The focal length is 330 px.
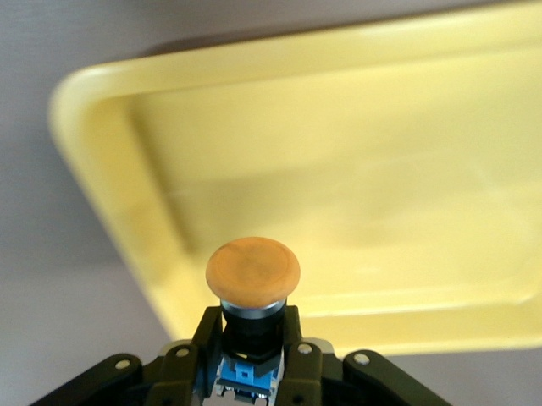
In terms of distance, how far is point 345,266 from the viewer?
262 mm

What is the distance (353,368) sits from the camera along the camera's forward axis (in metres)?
0.10

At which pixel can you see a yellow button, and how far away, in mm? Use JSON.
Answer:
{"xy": [252, 271], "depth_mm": 131}

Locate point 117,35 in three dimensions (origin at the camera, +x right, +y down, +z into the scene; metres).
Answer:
(-0.076, -0.082, 0.158)

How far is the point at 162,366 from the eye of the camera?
0.11 m

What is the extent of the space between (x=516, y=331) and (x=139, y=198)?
325 mm

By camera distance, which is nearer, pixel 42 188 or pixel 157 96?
pixel 157 96

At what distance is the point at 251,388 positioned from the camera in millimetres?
138

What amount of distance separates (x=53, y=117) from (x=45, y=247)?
120 millimetres

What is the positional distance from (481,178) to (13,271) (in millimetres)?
365

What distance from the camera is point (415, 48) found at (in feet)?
0.49

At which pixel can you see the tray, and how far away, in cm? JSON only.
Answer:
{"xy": [381, 194], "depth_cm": 21.7}

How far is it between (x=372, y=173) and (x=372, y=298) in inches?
5.20

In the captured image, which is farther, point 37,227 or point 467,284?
point 467,284

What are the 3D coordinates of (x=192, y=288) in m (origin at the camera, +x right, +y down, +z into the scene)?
(-0.068, 0.070, 0.275)

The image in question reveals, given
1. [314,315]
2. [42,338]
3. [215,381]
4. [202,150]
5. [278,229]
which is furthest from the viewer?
[42,338]

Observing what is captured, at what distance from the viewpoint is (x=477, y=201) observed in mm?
219

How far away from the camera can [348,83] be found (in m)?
0.17

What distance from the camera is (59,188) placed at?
0.714 ft
